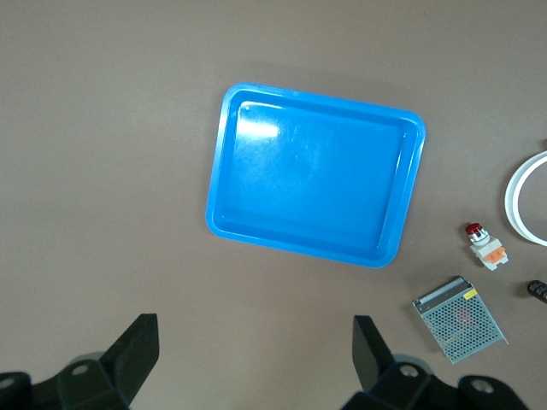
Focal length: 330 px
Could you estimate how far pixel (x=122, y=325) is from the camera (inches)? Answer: 25.5
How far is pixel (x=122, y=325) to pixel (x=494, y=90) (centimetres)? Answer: 79.0
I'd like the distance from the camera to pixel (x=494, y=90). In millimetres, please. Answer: 535
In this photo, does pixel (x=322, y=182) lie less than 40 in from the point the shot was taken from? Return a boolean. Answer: True
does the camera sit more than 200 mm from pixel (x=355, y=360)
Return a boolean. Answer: False
